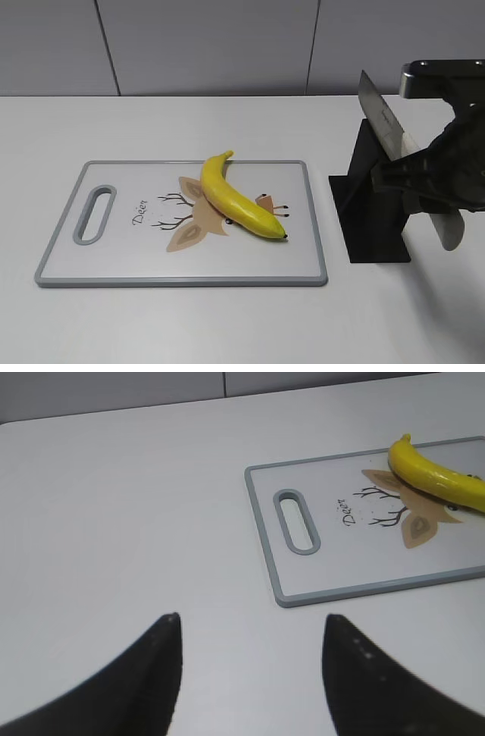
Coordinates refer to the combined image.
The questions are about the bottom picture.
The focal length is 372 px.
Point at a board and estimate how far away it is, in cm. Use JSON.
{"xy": [341, 562], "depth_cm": 40.1}
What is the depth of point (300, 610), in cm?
37.3
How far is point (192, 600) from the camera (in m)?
0.382
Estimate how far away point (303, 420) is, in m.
0.593
